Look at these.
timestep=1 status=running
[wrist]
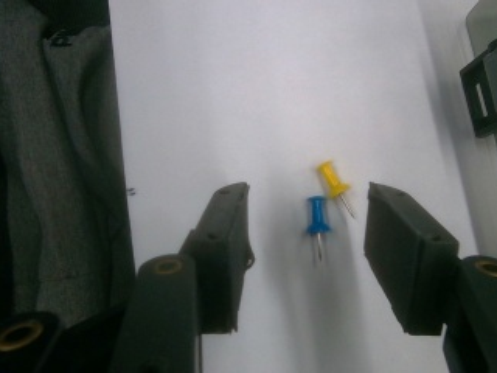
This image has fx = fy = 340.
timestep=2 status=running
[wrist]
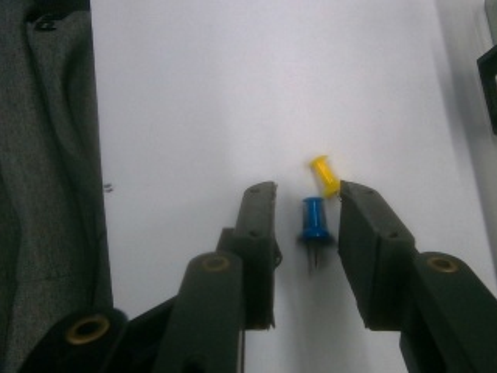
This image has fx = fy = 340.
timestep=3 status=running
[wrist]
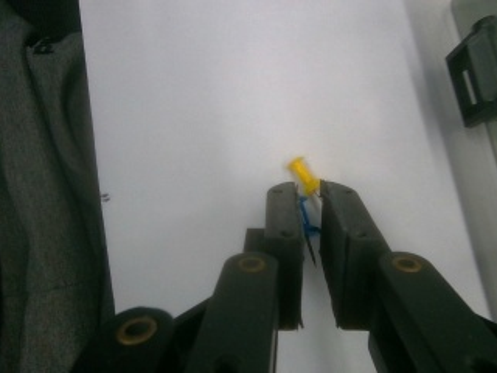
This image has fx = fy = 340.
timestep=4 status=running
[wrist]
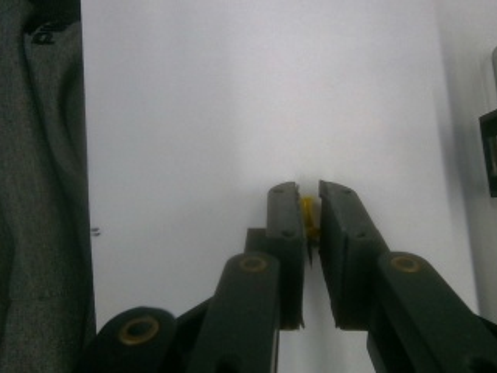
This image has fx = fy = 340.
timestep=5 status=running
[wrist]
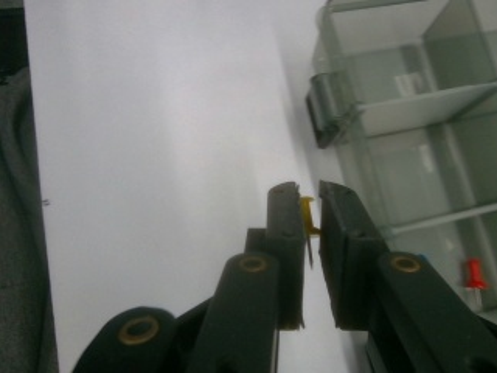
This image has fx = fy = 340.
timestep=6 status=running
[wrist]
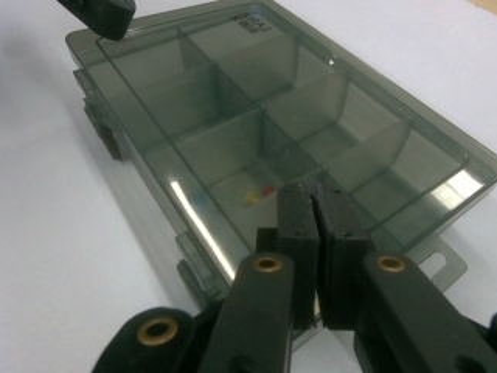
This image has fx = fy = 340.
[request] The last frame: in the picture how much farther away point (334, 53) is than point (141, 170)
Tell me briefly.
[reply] About 39 mm.
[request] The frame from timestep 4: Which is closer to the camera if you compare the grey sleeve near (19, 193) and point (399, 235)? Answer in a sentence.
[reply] It looks like point (399, 235) is nearer.
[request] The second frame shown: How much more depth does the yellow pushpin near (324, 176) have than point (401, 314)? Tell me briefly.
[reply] Looks like 42 mm.
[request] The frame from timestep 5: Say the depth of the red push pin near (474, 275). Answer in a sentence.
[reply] Its depth is about 148 mm.
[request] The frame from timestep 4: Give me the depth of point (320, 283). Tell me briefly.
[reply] Maybe 98 mm.
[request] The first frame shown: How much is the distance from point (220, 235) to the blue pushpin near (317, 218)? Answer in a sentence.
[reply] That's roughly 54 mm.
